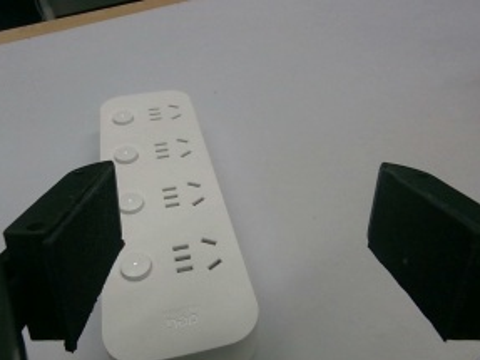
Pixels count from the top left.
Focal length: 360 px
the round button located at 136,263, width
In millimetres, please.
I'd put it at 14 millimetres.
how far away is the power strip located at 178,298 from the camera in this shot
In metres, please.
About 0.162 metres.
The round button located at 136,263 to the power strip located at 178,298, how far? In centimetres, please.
Around 2.7 centimetres.
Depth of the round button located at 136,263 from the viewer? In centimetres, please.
Roughly 17.2 centimetres.
